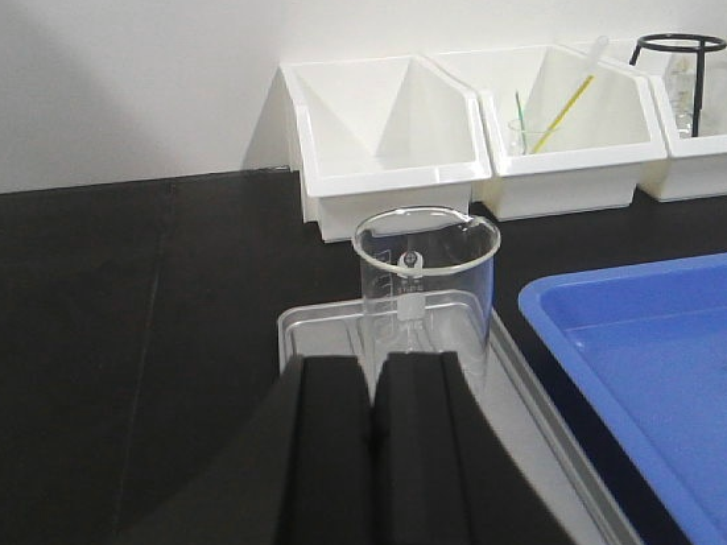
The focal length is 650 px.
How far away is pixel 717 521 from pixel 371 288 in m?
0.190

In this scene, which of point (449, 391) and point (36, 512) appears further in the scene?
point (36, 512)

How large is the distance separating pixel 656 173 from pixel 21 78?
620 mm

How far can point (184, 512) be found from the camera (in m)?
0.072

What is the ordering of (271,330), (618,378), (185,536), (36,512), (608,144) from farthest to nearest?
(608,144) → (271,330) → (618,378) → (36,512) → (185,536)

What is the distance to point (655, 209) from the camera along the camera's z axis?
589 mm

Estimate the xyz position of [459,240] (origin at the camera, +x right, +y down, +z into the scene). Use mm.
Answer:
(53, -18, 359)

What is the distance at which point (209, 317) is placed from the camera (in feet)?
1.519

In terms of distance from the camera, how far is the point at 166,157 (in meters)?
0.708

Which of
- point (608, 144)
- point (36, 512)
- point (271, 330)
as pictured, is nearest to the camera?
point (36, 512)

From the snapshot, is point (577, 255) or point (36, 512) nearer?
point (36, 512)

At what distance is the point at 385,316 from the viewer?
13.07 inches

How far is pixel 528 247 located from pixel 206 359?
27.4 centimetres

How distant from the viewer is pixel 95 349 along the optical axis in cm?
43.5

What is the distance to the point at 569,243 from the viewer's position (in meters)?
0.538

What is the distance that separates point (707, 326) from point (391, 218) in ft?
0.747

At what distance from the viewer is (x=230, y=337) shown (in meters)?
0.440

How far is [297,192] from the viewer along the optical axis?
663 mm

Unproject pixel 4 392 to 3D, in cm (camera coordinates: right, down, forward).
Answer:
(-21.5, 7.2, 39.9)

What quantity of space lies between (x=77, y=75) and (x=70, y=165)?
0.097 meters

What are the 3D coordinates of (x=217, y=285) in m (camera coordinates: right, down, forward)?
(-0.113, 0.010, 0.503)

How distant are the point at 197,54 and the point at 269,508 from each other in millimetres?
661

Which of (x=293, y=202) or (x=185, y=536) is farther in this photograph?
(x=293, y=202)
